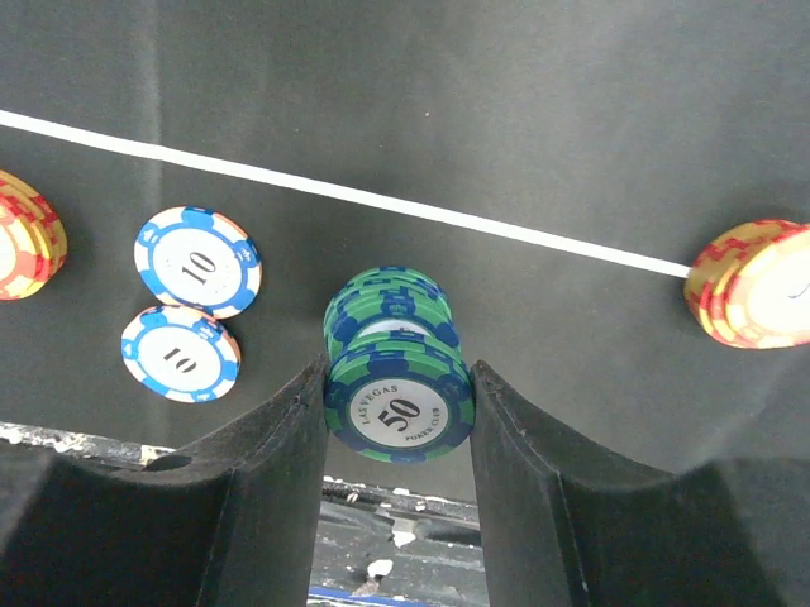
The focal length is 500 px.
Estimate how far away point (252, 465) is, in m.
0.075
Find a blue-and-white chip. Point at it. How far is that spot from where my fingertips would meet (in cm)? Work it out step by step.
Where the fingertips would meet: at (400, 374), depth ≈ 14.9 cm
Blue-and-white chip: at (198, 259), depth ≈ 15.7 cm
Ahead = object depth - fingertip depth = 15.7 - 14.9 = 0.8 cm
Right of the fingertips ≈ -6.5 cm
Down from the fingertips ≈ -3.5 cm
Distance = √(ahead² + right² + down²) = √(0.8² + (-6.5)² + (-3.5)²) = 7.4 cm
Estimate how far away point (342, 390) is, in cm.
12.8
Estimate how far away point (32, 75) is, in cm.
13.2
